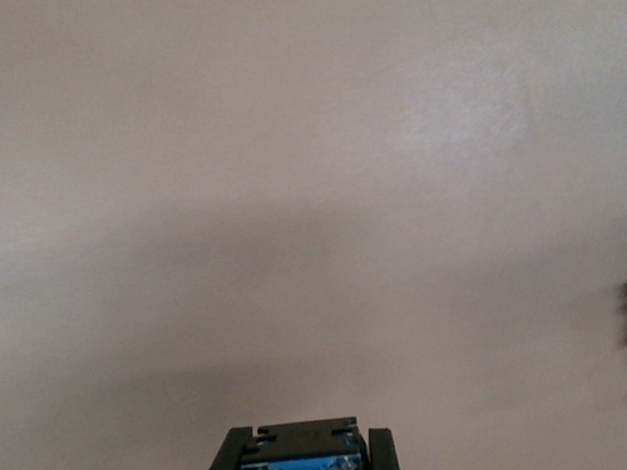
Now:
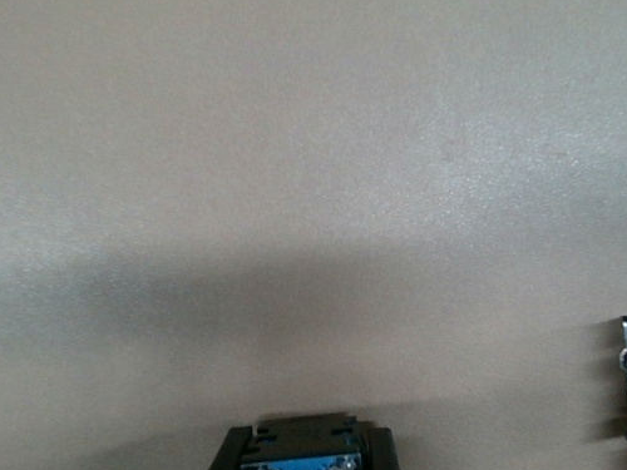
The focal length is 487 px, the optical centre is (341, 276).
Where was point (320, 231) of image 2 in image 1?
[467, 249]
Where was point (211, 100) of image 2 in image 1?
[402, 182]
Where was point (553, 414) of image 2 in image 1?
[597, 335]
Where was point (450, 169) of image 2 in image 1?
[537, 208]
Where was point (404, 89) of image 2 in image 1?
[510, 166]
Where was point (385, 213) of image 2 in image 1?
[503, 236]
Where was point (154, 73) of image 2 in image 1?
[369, 169]
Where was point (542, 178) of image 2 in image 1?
[587, 208]
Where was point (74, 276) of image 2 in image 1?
[328, 288]
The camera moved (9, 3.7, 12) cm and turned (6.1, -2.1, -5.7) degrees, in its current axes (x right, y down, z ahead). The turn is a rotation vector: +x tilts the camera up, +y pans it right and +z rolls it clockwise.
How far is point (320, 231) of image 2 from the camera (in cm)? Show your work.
In image 1: (467, 249)
Lens distortion: small
With the camera's turn undone = (467, 249) rotated by (-6.1, 2.1, 5.7) degrees = (486, 315)
Shift in x = 486 - 320 = 166 px
Pixels from centre = 486 - 341 = 145 px
Depth = (focal length · move right - pixels from centre · move ahead) / shift = (487 · 9 - 145 · 12) / 166 = (4383 - 1740) / 166 = 2643 / 166 = 15.9 cm
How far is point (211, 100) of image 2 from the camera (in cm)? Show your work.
In image 1: (402, 182)
Lens distortion: small
With the camera's turn undone = (402, 182) rotated by (-6.1, 2.1, 5.7) degrees = (426, 242)
Shift in x = 426 - 211 = 215 px
Pixels from centre = 426 - 341 = 85 px
Depth = (focal length · move right - pixels from centre · move ahead) / shift = (487 · 9 - 85 · 12) / 215 = (4383 - 1020) / 215 = 3363 / 215 = 15.6 cm
